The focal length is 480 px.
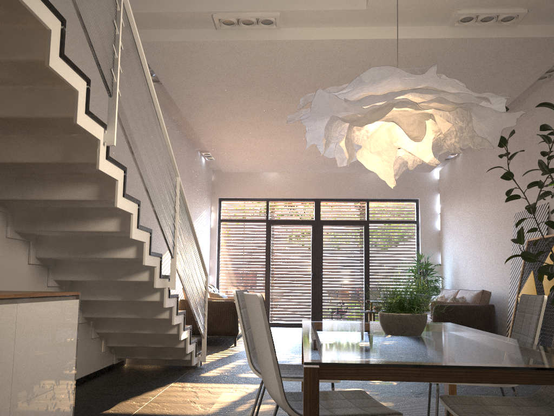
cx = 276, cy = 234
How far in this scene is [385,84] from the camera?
7.39 feet

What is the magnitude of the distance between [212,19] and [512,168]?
4.83m

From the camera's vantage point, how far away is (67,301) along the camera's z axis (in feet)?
9.72

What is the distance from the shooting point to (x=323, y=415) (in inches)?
71.2

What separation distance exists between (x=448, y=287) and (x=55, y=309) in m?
8.72

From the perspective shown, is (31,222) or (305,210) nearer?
(31,222)

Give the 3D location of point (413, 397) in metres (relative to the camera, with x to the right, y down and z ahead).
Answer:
(1.18, 1.41, 4.14)

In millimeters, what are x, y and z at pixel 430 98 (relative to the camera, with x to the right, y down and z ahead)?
(727, -644, 2270)

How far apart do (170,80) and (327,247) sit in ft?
19.7

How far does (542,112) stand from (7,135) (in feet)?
20.0

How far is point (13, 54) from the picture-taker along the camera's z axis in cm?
225

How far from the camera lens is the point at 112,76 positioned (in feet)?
9.12

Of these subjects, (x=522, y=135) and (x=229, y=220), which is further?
(x=229, y=220)

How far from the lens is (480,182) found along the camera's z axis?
27.1 feet

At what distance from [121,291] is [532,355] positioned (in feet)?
11.0

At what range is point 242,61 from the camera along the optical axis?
5.35m

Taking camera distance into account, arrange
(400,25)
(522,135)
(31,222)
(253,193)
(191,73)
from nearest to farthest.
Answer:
(31,222)
(400,25)
(191,73)
(522,135)
(253,193)

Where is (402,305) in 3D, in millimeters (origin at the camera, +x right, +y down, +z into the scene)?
(619, 348, 2356)

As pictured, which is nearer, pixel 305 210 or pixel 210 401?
pixel 210 401

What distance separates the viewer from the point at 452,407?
2.02 m

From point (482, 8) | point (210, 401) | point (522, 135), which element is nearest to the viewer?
point (210, 401)

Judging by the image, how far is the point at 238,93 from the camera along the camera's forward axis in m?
6.27

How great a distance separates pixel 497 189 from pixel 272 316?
545cm
